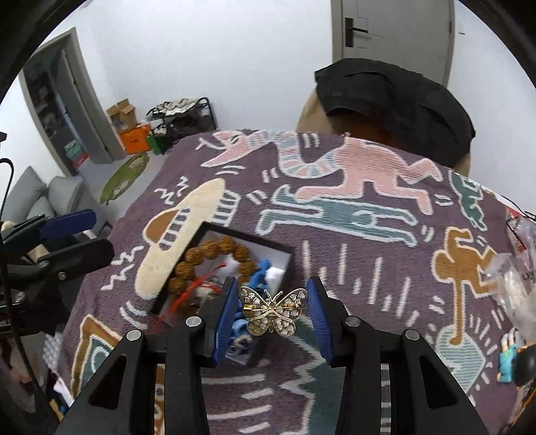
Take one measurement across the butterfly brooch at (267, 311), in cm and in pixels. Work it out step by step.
Real span ~ 3.6 cm
Edge pixels: (242, 310), (301, 313)
Span in the image = sqrt((301 - 242)**2 + (313 - 310)**2) = 59 px
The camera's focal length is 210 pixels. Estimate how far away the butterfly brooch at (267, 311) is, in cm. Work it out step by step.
Depth = focal length * real span / span in the image = 210 * 3.6 / 59 = 12.8 cm
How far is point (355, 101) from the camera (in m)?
0.399
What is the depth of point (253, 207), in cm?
29.6
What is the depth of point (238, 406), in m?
0.148
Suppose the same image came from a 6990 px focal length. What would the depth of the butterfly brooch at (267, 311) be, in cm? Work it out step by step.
Depth = focal length * real span / span in the image = 6990 * 3.6 / 59 = 426.5 cm
